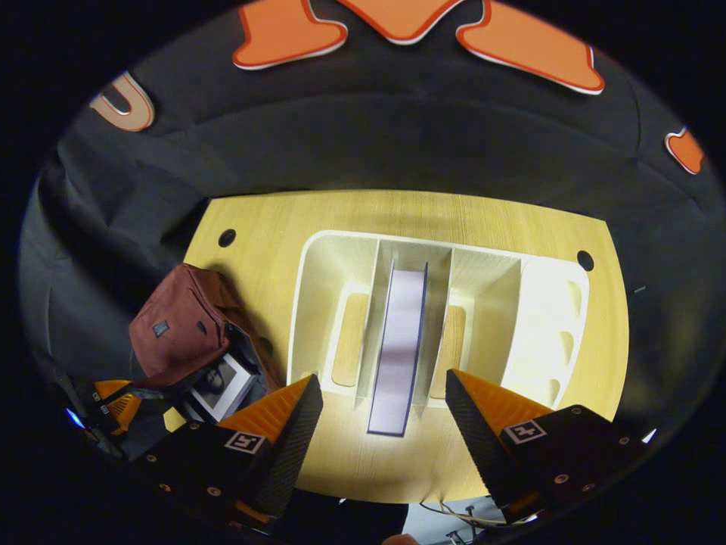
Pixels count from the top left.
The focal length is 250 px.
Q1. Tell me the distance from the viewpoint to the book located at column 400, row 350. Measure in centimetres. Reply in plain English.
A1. The depth of the book located at column 400, row 350 is 17.2 cm.

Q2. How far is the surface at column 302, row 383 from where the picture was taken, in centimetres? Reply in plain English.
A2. The estimated depth of the surface at column 302, row 383 from the camera is 13.0 cm.

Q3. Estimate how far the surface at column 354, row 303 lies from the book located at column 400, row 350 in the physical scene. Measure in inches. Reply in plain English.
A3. The segment joining the book located at column 400, row 350 and the surface at column 354, row 303 has a length of 10.0 in.

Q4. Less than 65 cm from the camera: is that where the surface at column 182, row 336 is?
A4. yes

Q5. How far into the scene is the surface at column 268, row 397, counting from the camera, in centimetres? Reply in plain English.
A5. Seen from the camera, the surface at column 268, row 397 lies at a depth of 11.0 cm.

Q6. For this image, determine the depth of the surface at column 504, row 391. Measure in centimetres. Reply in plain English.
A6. The camera is separated from the surface at column 504, row 391 by 9.7 cm.

